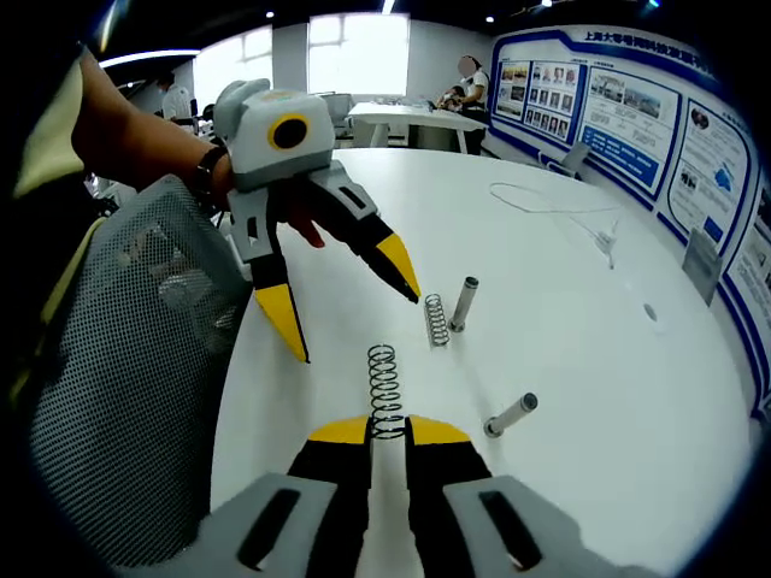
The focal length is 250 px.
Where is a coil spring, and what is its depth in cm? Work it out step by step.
Location: (381, 355)
Endpoints: (369, 392), (398, 391)
Span in pixels = √((398 − 369)² + (392 − 391)²) = 29 px
Physical span ≈ 2.2 cm
Distance from the camera = focal length × physical span / span in pixels = 250 × 2.2 / 29 = 19.0 cm
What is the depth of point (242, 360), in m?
0.20
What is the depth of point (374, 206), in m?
0.18
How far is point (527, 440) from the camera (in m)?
0.16
